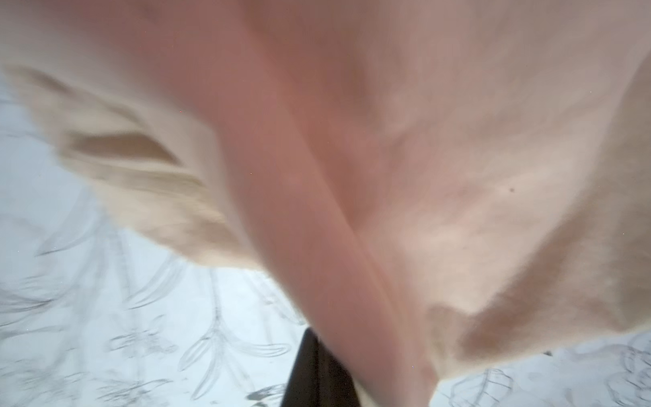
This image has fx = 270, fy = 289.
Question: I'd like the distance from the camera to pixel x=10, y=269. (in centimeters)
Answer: Depth: 13.3cm.

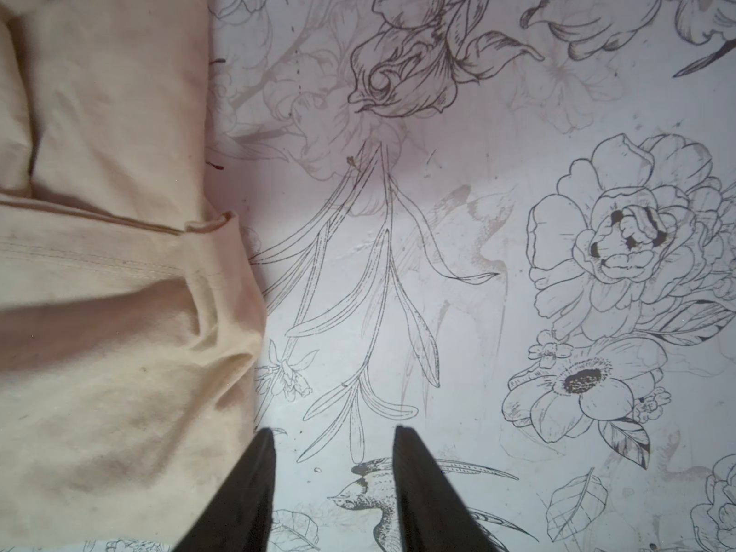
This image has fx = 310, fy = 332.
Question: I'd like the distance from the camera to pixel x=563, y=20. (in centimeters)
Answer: Depth: 15.3cm.

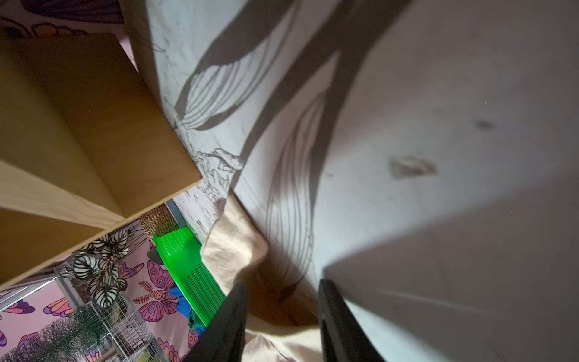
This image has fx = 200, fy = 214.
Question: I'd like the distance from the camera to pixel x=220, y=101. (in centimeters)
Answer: Depth: 8.9cm.

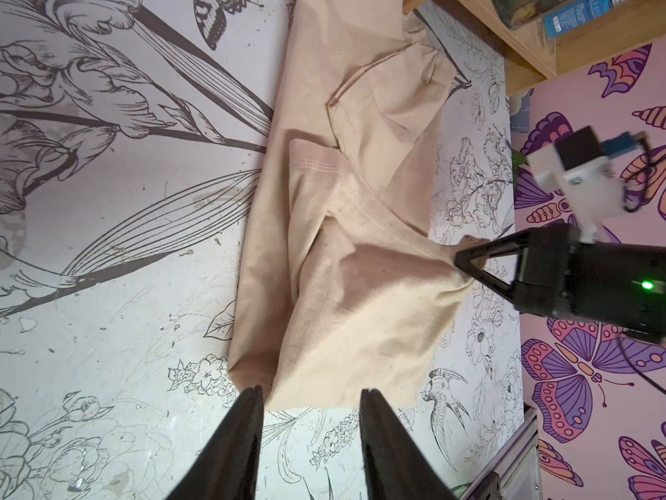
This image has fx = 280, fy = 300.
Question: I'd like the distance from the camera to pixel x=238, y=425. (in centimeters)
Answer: Depth: 7.5cm.

